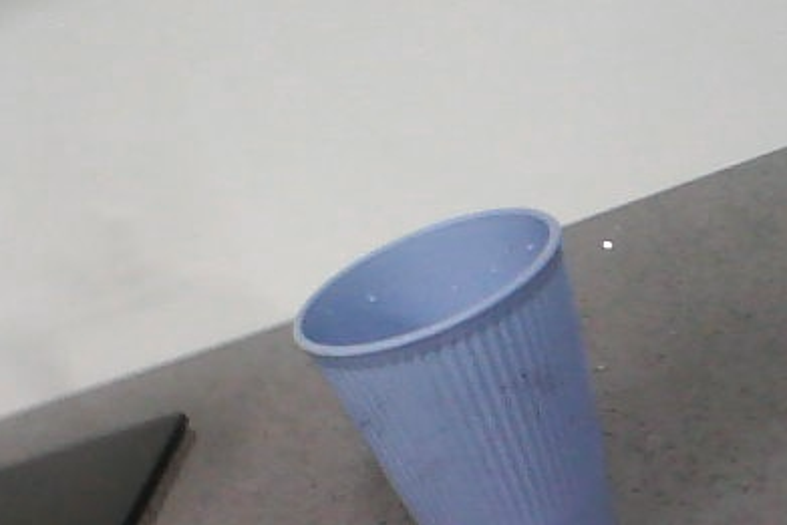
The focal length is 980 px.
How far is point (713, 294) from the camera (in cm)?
43.0
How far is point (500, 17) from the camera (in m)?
0.529
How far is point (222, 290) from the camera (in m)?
0.627
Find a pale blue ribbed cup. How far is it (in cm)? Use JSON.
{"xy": [443, 338], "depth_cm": 24.8}
